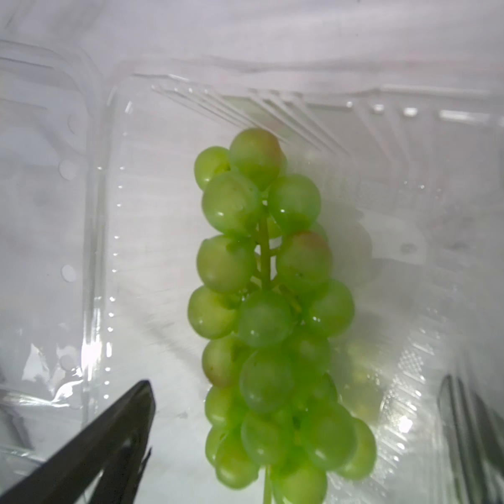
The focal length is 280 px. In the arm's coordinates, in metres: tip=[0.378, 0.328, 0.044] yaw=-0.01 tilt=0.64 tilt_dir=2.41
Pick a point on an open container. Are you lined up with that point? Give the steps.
Open container: pixel (443, 144)
Where the gripper would land if lowered straight down: (328, 363)
Gap right in the picture ≈ 0.042 m
Gap up in the picture ≈ 0.081 m
Picture right, in the arm's axes = (cos(yaw), sin(yaw)) = (cos(-0.01), sin(-0.01)) = (1.000, -0.010)
Picture up, in the arm's axes = (-sin(yaw), cos(yaw)) = (0.010, 1.000)
Move = gap right × picture right + gap up × picture up = 0.042 × (1.000, -0.010) + 0.081 × (0.010, 1.000) = (0.043, 0.081) m
New position = tip + move = (0.378, 0.328) + (0.043, 0.081) = (0.421, 0.409) m
Length of the move = √(0.043² + 0.081²) = 0.092 m
Lined up (within 0.02 m)? 0.092 ≥ 0.02, so no
